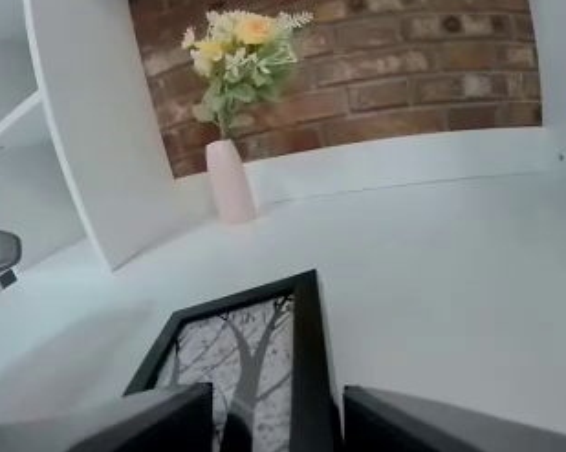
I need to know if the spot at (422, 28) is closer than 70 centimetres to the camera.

yes

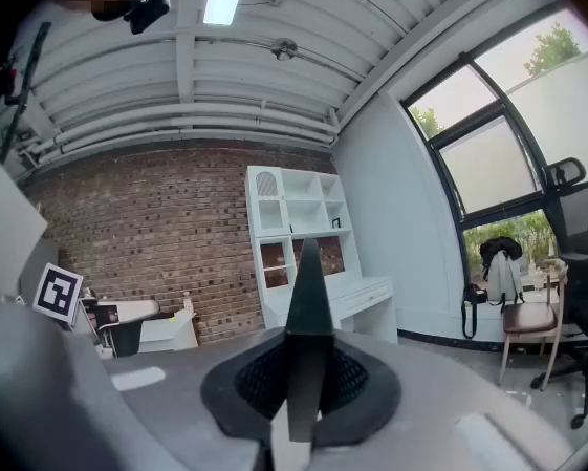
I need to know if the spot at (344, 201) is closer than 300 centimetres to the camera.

yes

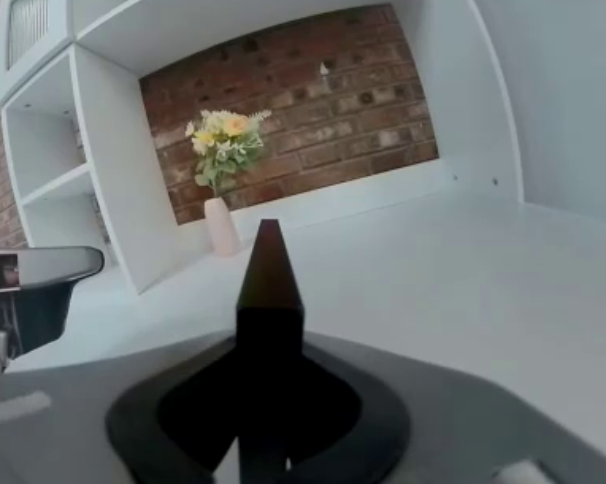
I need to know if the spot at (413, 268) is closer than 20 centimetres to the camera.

no

